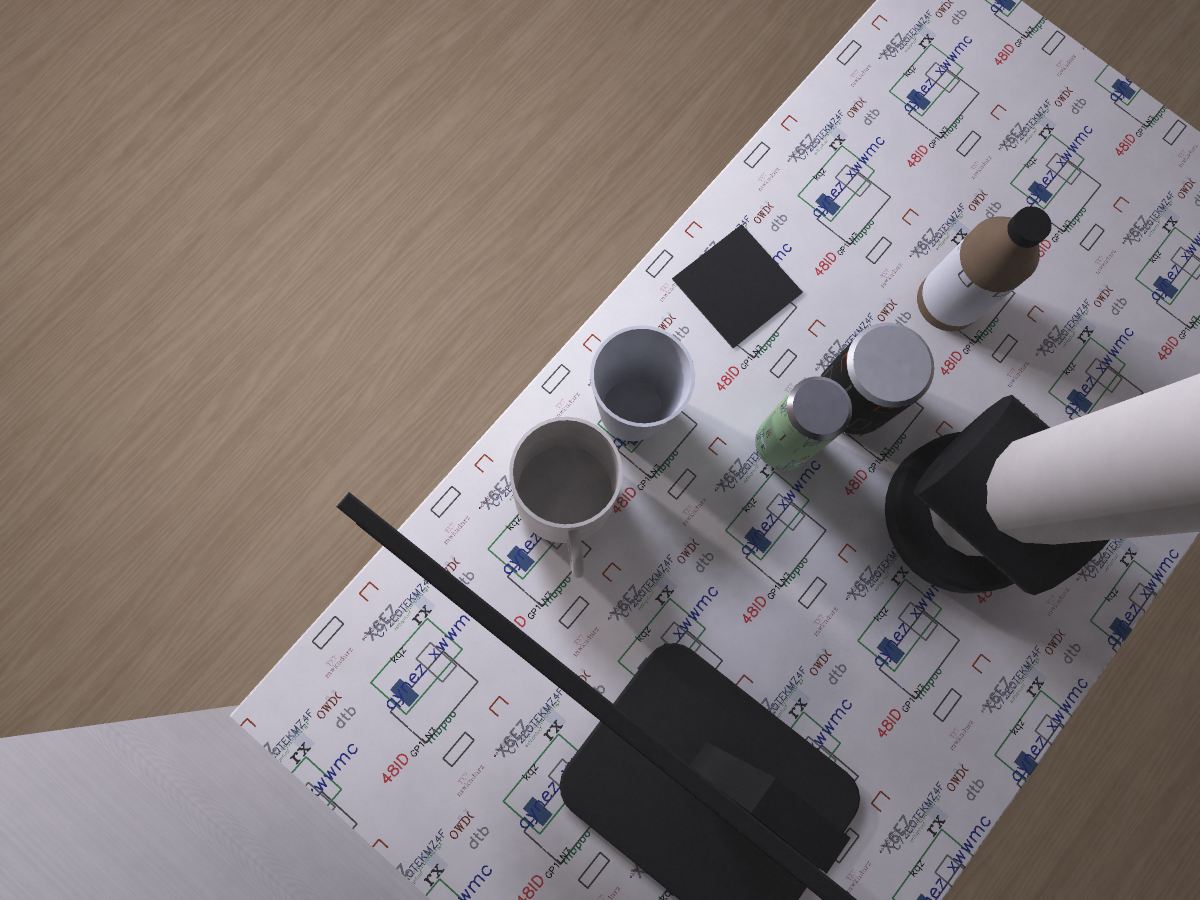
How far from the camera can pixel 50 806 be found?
488mm

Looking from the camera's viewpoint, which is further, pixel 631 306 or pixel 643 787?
pixel 631 306

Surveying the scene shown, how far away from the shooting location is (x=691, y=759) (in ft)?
2.78

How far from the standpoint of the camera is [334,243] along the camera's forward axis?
6.018ft

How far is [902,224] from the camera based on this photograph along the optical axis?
38.28 inches

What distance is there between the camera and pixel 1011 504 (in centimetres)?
71.3

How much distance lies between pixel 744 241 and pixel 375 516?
64.0cm

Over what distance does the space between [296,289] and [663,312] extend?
1.08 meters

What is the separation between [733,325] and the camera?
94.0 centimetres

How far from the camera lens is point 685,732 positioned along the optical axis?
852 mm

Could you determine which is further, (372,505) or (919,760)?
(372,505)

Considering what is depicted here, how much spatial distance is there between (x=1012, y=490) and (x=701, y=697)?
0.32 m

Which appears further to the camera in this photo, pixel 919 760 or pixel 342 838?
pixel 919 760

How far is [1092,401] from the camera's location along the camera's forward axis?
3.094 feet

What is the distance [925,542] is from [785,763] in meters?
0.23

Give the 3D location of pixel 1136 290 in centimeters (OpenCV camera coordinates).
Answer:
(52.4, -15.6, 96.9)

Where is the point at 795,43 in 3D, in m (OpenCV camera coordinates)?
(0.388, -0.806, 1.967)
